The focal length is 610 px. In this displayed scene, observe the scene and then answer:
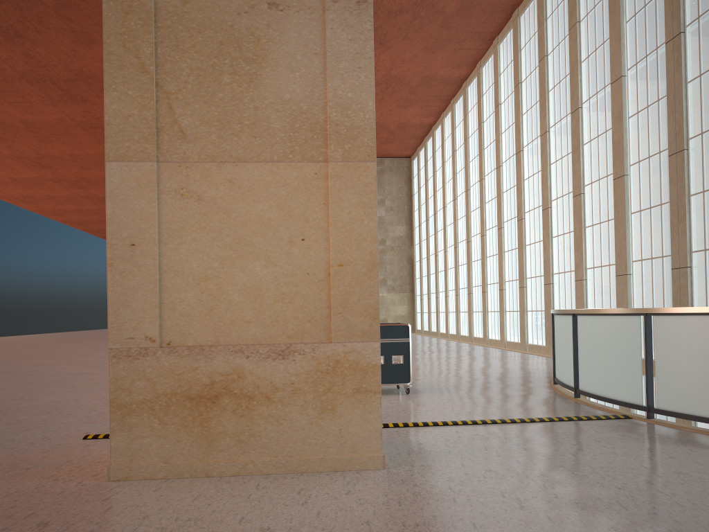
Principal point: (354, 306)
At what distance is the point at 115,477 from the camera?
671 cm

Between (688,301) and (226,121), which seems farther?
(688,301)

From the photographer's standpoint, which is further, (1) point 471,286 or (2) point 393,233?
(2) point 393,233

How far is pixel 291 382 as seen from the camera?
6.93 m

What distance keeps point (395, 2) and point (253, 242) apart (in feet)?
92.1

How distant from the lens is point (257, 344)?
6.93 meters

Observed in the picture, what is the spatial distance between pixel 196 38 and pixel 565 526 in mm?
6260

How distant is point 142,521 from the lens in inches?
211

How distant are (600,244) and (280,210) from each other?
19.6 m

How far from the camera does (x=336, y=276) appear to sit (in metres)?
6.99

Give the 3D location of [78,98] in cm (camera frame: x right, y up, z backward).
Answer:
(-1942, 1464, -4311)

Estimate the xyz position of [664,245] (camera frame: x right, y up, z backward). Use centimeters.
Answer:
(990, 194, -1957)

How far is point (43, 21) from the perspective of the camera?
3193 centimetres

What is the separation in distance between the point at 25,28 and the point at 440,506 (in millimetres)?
36628

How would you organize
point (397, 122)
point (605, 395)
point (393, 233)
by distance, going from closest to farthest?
1. point (605, 395)
2. point (397, 122)
3. point (393, 233)

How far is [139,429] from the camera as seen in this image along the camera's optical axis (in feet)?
22.2

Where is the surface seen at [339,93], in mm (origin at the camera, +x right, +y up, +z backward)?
(-171, 2431, -7019)

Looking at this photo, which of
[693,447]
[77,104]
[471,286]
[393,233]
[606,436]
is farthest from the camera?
[393,233]

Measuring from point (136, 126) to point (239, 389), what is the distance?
10.3 feet

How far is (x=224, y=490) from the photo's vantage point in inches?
247

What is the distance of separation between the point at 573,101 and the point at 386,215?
36665mm

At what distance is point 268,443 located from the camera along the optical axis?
690 centimetres

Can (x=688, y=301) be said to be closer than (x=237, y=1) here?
No
